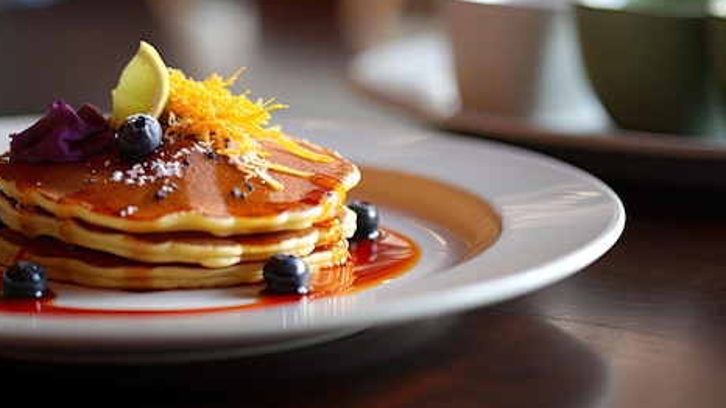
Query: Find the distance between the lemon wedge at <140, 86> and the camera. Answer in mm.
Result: 636
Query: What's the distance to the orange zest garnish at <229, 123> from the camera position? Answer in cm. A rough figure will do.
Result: 63
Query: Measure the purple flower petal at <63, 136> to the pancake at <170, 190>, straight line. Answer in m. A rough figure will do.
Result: 0.04
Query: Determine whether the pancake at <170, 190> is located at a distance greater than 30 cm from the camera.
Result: yes
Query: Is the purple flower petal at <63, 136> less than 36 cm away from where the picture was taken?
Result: no
